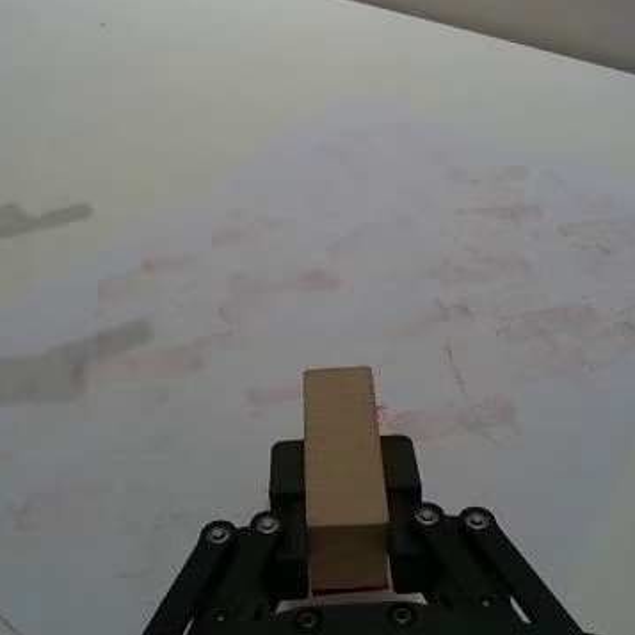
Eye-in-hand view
Input: Measure the stamp @ (340, 456) for me, longest side. [mm]
Output: 53mm
Input: How wide should I open the fingers to get around the stamp @ (340, 456) (mm)?
Output: 18mm
Input: Estimate depth: the stamp @ (340, 456). [mm]
Output: 161mm
